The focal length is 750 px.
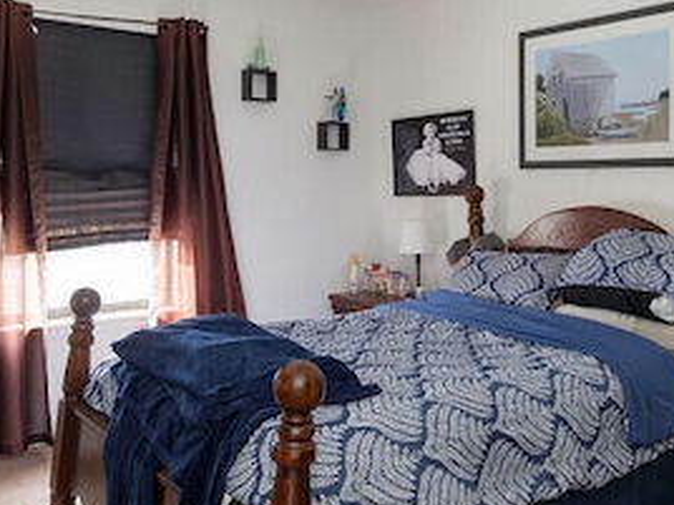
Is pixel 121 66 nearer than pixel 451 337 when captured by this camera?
No

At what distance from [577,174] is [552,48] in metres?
0.68

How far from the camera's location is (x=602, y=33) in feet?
11.9

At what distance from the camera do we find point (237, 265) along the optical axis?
435cm

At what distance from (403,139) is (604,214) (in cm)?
153

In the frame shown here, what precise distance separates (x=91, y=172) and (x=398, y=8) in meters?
2.25

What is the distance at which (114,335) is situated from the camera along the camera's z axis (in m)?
4.09

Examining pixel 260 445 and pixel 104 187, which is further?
pixel 104 187

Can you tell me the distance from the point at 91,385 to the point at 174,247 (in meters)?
1.51

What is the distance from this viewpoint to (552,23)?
153 inches

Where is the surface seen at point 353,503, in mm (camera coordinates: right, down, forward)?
(40, 596, 1817)

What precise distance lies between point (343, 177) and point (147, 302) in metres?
1.51

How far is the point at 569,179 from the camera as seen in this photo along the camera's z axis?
389 centimetres

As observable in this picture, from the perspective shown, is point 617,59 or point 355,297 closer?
point 617,59

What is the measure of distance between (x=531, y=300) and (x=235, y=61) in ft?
7.24

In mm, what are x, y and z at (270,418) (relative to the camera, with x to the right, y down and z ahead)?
(-174, 431, 1988)

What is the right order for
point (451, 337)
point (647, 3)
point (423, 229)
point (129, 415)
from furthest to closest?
point (423, 229) > point (647, 3) > point (451, 337) > point (129, 415)

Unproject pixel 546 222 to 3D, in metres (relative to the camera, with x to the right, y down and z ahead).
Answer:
(1.10, -0.17, 3.90)

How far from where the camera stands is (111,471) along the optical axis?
7.99ft

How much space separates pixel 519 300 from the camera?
11.2ft

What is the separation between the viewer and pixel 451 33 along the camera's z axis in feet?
14.6

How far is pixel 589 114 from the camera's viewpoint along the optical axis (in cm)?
372

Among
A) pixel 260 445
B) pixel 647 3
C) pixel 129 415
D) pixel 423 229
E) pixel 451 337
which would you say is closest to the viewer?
pixel 260 445
